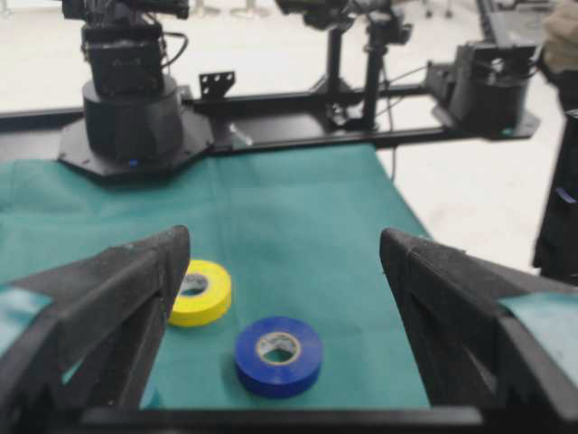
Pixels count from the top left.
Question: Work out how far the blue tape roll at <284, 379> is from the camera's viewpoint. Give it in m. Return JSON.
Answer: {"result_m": 0.470}

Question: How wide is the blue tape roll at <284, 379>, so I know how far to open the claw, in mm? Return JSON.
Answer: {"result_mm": 74}

